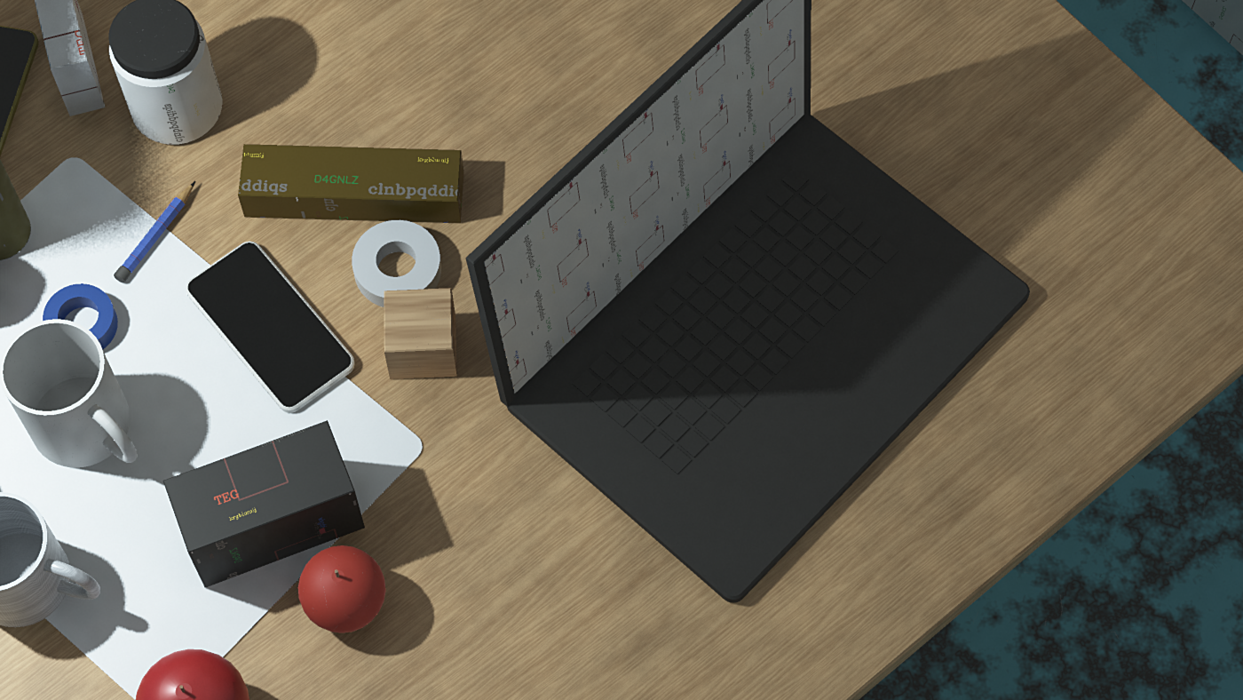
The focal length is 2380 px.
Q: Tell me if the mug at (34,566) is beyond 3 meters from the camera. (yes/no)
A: No
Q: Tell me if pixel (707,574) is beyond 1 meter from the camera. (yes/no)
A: Yes
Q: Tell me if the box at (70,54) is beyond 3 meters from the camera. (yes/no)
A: No
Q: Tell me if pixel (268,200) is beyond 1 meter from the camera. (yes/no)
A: Yes
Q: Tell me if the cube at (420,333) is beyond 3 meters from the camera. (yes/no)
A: No
